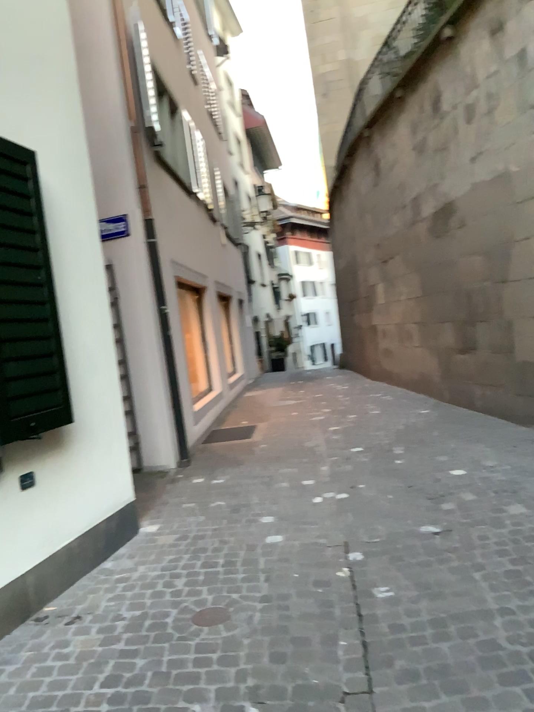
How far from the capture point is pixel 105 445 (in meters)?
3.86

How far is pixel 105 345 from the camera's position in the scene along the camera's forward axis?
402 centimetres

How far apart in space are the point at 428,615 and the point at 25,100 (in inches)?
134

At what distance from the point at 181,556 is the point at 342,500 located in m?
1.28

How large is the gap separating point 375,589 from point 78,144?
10.6 feet

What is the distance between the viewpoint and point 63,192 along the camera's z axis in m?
3.69

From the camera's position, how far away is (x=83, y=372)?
3686 mm

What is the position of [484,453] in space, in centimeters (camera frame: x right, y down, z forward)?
(176, 85, 480)

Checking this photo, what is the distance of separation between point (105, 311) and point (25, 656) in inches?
85.6

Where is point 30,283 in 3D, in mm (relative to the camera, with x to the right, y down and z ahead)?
(-1218, -334, 3084)

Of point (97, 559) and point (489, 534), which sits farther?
point (97, 559)

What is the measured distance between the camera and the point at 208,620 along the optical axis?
9.06 ft

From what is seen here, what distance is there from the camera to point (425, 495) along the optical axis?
4.10 m

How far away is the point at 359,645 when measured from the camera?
97.2 inches

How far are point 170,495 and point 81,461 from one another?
1.38 meters

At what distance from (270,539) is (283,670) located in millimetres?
1364

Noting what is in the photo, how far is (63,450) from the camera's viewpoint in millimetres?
3389

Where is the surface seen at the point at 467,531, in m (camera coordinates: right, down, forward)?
(1.15, 1.05, 3.41)

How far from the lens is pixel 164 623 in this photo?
276 centimetres
